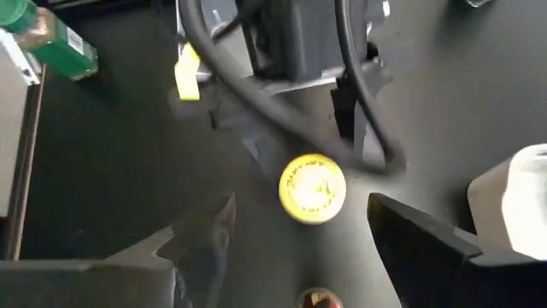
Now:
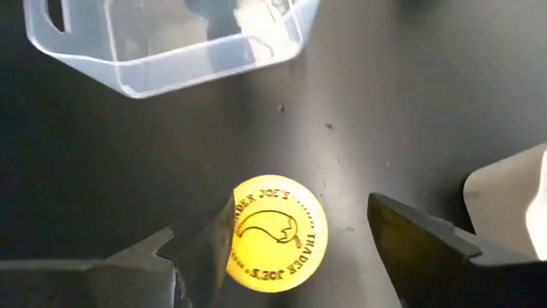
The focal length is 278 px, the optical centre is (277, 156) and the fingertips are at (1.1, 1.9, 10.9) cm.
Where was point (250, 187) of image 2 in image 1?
[299, 162]
